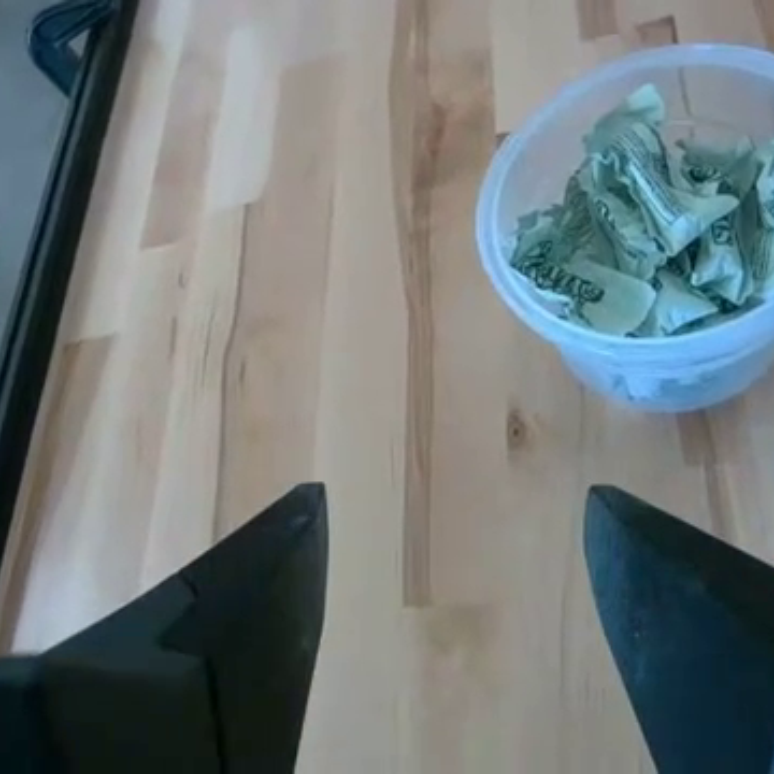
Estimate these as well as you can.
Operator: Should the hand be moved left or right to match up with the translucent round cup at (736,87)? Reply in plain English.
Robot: The side of the gripper that the translucent round cup at (736,87) is on is the right.
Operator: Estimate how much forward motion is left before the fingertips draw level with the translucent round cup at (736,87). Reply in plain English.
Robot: The remaining forward travel before the fingers are even with the translucent round cup at (736,87) is 13 centimeters.
